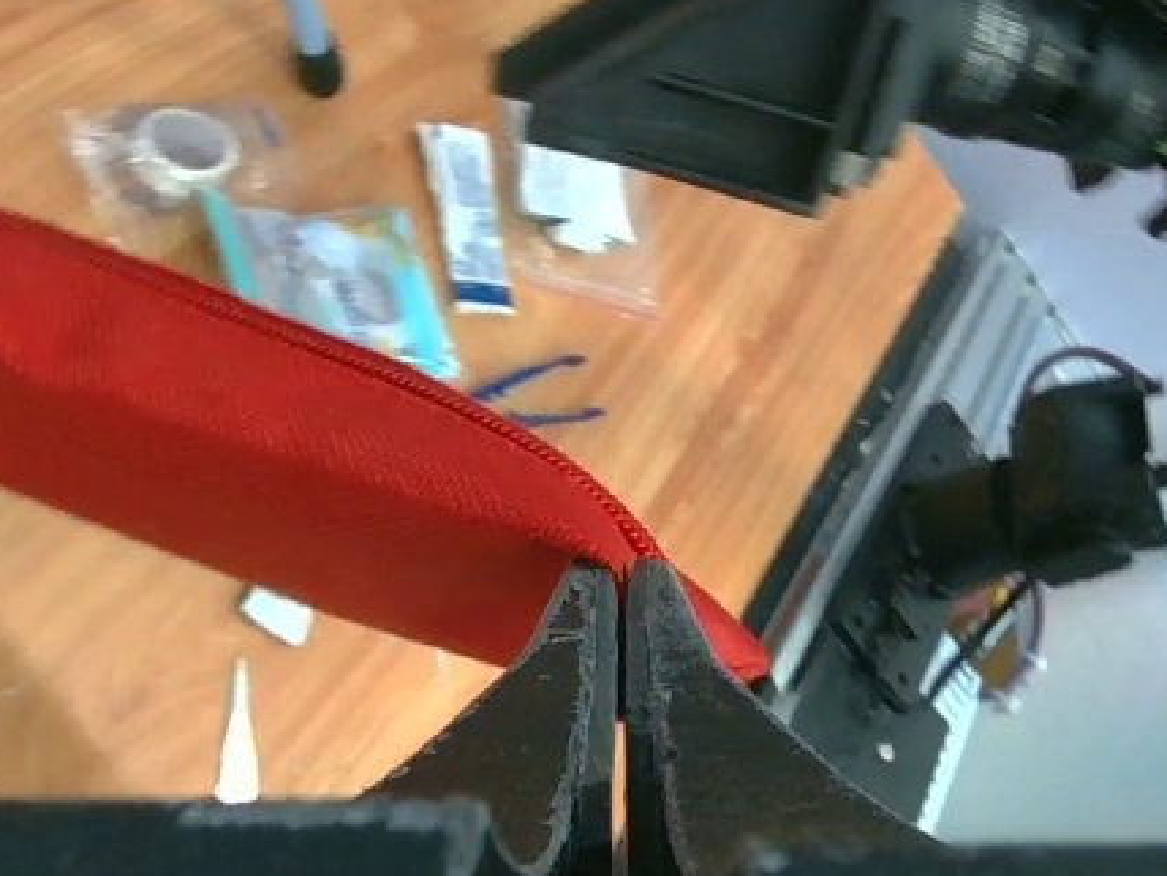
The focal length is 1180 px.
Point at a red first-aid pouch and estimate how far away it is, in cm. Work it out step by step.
Pixel: (150, 403)
Edges: (41, 498), (134, 260)
Size in the image = sqrt((134 - 41)^2 + (498 - 260)^2) = 256 px
Physical size: about 3.7 cm
Distance = focal length * physical size / size in the image = 1180 * 3.7 / 256 = 17.1 cm
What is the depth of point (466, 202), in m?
0.498
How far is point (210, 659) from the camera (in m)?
0.374
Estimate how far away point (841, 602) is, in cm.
59.0
